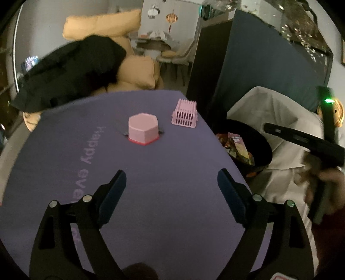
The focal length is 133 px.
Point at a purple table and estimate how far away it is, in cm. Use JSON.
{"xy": [151, 194], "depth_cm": 17.9}
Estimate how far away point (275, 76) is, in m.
0.390
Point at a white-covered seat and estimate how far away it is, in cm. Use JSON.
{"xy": [280, 120], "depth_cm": 30.2}
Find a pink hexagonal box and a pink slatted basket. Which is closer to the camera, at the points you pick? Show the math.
Pink hexagonal box: at (143, 129), depth ≈ 24.0 cm
Pink slatted basket: at (185, 115), depth ≈ 30.1 cm
Depths: 24.0 < 30.1
Closer to the camera: pink hexagonal box
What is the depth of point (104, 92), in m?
0.527
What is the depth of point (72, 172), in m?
0.181
